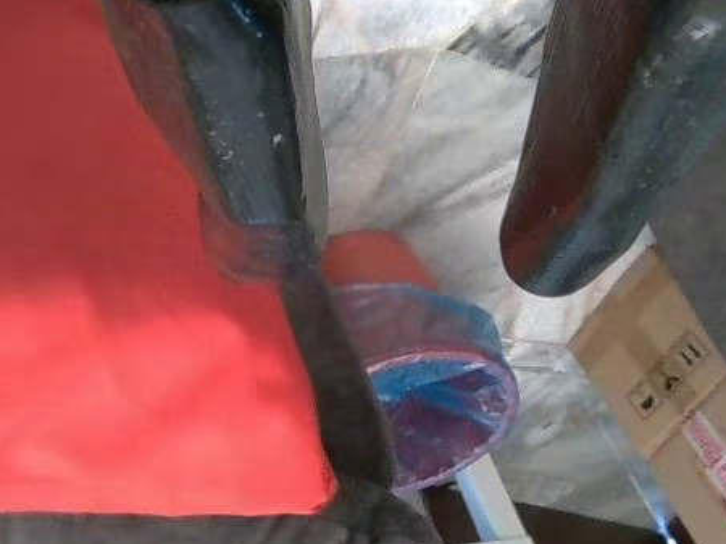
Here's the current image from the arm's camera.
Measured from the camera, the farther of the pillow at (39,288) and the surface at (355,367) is the surface at (355,367).
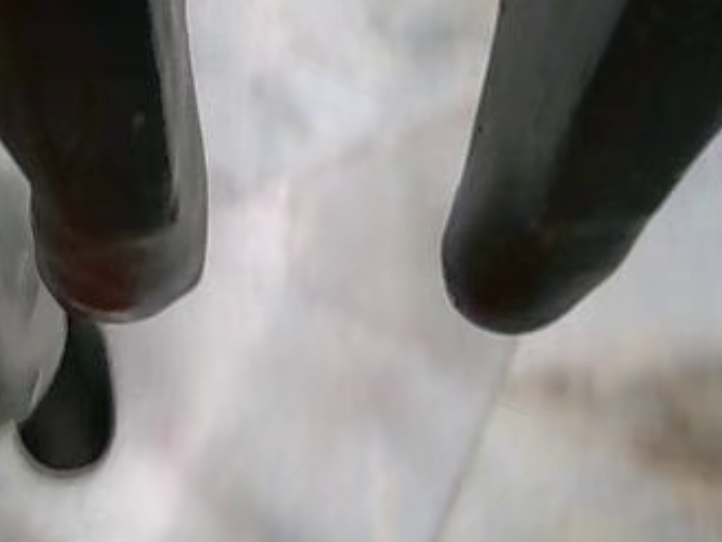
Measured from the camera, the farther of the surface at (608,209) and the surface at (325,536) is the surface at (325,536).
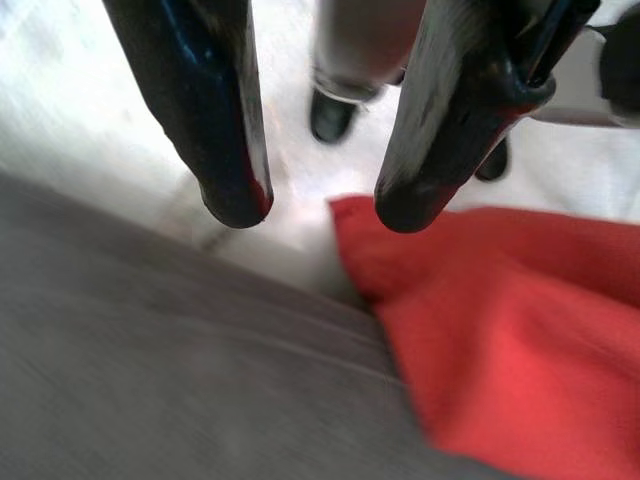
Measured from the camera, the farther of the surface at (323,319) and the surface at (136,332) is the surface at (323,319).
